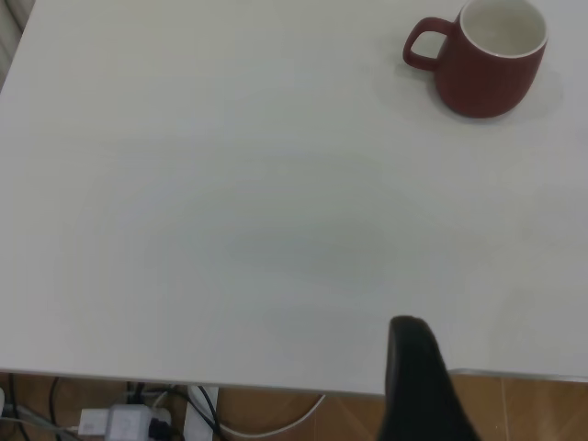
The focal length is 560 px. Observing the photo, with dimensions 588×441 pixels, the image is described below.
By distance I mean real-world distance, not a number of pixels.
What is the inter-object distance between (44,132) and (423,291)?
37.7cm

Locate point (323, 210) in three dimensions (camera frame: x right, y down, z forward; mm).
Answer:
(21, -15, 505)

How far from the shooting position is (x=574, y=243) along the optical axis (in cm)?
49.5

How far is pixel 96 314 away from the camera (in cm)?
46.3

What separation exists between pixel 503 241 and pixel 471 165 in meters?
0.078

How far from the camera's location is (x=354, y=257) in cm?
48.7

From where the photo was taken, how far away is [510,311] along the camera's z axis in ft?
1.540

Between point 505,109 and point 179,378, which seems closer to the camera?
point 179,378

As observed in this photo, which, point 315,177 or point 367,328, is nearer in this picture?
point 367,328

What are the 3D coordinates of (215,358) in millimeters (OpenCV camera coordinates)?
(-68, 105, 450)

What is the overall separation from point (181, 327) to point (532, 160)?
1.154 feet

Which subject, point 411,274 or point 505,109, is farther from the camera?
point 505,109

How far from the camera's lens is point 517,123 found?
54.6cm

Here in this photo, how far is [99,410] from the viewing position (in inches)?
50.23

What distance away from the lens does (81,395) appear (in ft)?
4.346

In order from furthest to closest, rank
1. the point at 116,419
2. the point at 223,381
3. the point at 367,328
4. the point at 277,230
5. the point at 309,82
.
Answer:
the point at 116,419
the point at 309,82
the point at 277,230
the point at 223,381
the point at 367,328

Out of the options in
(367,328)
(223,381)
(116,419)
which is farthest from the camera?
(116,419)

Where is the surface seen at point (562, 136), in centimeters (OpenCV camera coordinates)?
(25.0, -8.7, 54.1)

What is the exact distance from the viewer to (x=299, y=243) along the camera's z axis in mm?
492

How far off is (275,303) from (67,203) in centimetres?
20.7

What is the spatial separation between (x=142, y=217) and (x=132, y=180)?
0.039 m

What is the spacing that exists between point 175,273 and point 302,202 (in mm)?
128

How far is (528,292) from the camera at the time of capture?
1.563 feet
